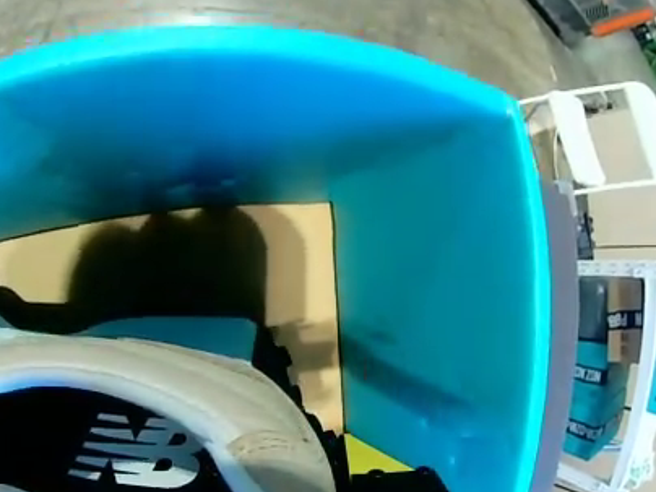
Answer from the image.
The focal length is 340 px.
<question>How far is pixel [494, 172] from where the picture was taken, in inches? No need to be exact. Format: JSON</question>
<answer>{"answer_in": 4}</answer>
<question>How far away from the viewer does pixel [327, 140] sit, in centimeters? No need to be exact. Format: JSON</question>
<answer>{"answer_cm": 11}</answer>
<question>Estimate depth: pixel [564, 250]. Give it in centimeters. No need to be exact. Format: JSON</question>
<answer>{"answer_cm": 31}</answer>
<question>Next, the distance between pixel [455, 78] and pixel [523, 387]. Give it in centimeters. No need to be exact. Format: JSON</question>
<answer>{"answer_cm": 9}</answer>
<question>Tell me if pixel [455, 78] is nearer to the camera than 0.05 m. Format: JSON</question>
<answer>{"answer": false}</answer>
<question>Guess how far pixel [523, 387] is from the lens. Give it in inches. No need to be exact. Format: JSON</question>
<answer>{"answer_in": 3}</answer>
